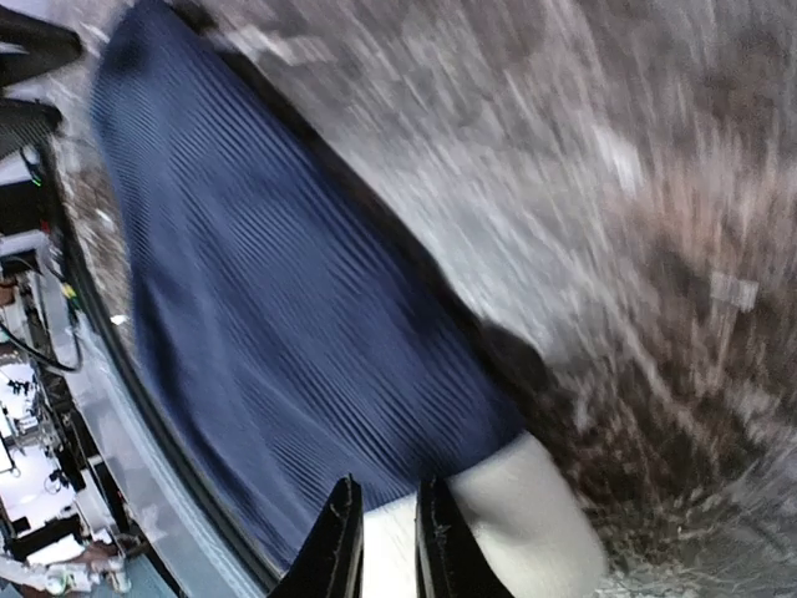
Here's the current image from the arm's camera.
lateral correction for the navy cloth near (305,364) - Left
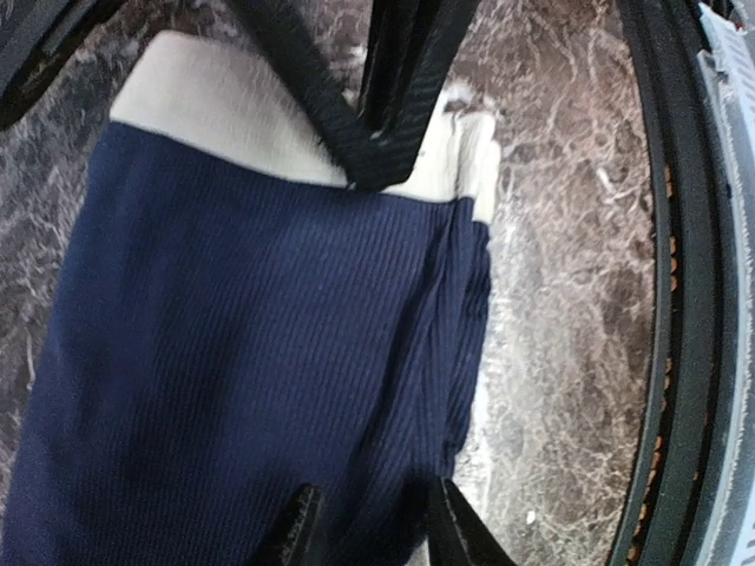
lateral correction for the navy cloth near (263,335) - Left
